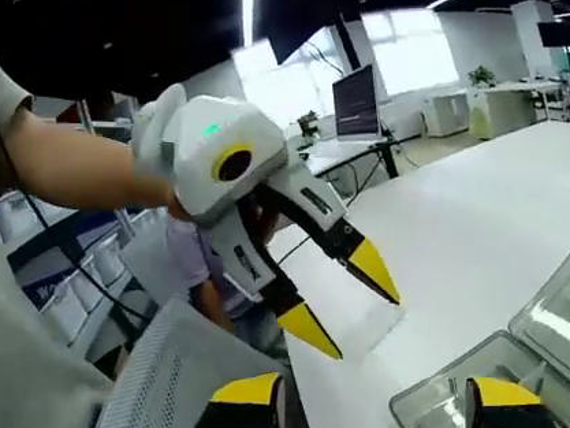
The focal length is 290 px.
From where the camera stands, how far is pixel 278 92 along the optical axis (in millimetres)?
4113

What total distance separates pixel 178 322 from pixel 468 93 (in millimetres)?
4435

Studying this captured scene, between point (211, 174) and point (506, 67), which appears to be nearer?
point (211, 174)

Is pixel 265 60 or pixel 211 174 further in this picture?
pixel 265 60

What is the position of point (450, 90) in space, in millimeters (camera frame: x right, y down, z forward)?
(2689, -2274, 4114)

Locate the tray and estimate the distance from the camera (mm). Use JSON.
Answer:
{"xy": [435, 427], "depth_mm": 165}

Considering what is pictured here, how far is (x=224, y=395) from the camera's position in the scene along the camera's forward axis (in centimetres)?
8.8

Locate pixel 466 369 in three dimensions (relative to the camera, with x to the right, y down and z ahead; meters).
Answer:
(0.142, 0.127, 0.174)

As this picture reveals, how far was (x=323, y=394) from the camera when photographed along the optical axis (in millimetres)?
260

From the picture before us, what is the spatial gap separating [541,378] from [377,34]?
16.553 feet

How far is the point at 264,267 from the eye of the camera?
0.617 ft

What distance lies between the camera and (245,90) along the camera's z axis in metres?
4.110

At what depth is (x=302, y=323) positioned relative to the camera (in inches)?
6.89

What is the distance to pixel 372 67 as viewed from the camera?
29.59 inches

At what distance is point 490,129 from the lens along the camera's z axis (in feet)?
10.175

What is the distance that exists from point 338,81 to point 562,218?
0.883 meters

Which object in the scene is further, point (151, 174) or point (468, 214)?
point (468, 214)

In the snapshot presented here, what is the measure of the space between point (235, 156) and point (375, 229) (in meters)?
0.451
